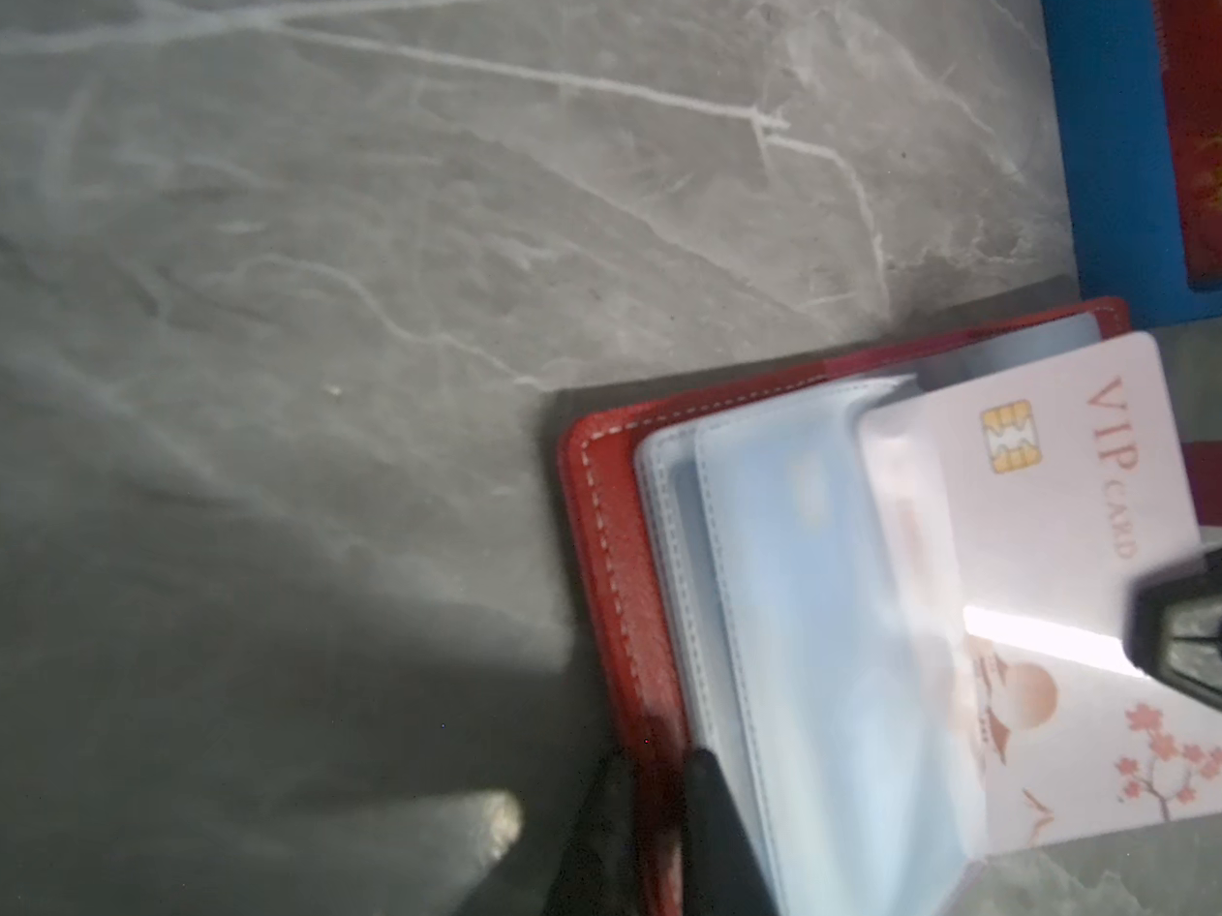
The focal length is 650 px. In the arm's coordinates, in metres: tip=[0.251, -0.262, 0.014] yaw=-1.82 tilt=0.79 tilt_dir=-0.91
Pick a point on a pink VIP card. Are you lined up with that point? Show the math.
Pink VIP card: pixel (1068, 515)
Going straight down, the gripper lands at: (633, 774)
Offset right in the image ≈ 0.071 m
Offset up in the image ≈ 0.037 m
Image right, in the arm's axes = (cos(yaw), sin(yaw)) = (cos(-1.82), sin(-1.82)) = (-0.247, -0.969)
Image up, in the arm's axes = (-sin(yaw), cos(yaw)) = (0.969, -0.247)
Move = offset right × image right + offset up × image up = 0.071 × (-0.247, -0.969) + 0.037 × (0.969, -0.247) = (0.018, -0.078) m
Goal = tip + move = (0.251, -0.262) + (0.018, -0.078) = (0.269, -0.340) m
Length of the move = √(0.018² + (-0.078)²) = 0.080 m
Lined up (within 0.02 m)? 0.080 ≥ 0.02, so no
